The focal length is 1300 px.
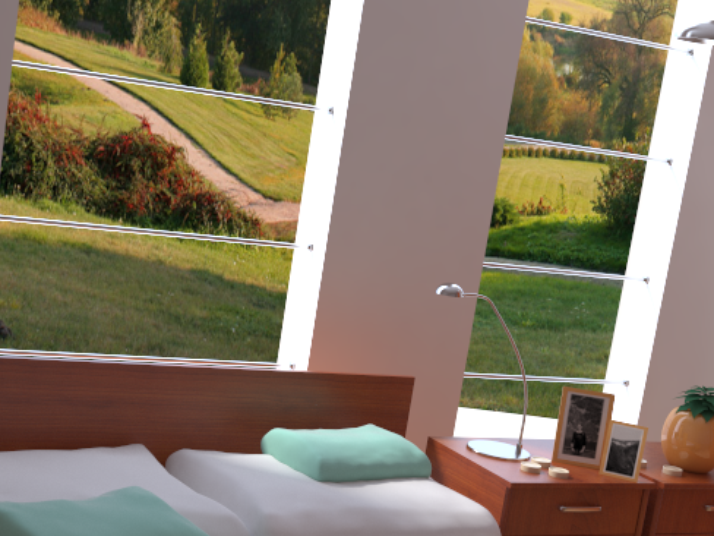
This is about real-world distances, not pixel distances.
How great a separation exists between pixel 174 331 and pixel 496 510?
275 cm

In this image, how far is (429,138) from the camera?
3584 millimetres

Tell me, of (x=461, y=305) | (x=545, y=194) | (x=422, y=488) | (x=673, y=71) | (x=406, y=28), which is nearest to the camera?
(x=422, y=488)

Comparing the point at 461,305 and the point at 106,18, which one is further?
the point at 106,18

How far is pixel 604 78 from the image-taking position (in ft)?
19.2

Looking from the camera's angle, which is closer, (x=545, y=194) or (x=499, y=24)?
(x=499, y=24)

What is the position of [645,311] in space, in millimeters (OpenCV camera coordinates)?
(910, 138, 4137)

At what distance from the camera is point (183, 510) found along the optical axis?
2597mm

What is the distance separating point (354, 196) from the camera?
351 cm

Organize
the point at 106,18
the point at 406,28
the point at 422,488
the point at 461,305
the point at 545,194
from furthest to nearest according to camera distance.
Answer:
the point at 545,194, the point at 106,18, the point at 461,305, the point at 406,28, the point at 422,488

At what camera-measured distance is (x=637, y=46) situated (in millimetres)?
5851

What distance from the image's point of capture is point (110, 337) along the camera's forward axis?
17.9 feet

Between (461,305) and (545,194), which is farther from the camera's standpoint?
(545,194)

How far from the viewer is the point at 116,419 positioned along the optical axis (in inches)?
119

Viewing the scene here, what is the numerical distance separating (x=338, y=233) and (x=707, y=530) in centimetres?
124

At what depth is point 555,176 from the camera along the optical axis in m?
5.89

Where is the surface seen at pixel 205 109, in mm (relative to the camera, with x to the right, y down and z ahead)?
(-636, -664, 5446)

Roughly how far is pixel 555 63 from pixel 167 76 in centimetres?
172

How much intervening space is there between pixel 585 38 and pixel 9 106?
251cm

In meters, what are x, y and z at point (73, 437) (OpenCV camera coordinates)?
(-0.66, 0.39, 2.98)

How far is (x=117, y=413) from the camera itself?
3027 mm

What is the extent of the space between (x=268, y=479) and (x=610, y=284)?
3452 mm

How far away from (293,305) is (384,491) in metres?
0.87
